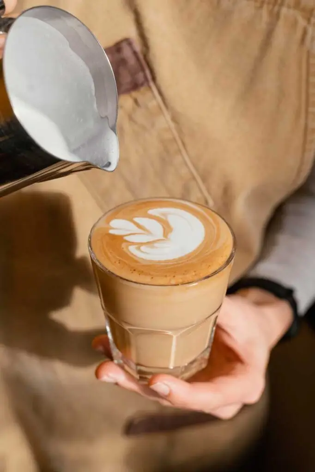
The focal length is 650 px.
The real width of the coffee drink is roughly 7.5 cm.
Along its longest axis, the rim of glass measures 8.3 cm.
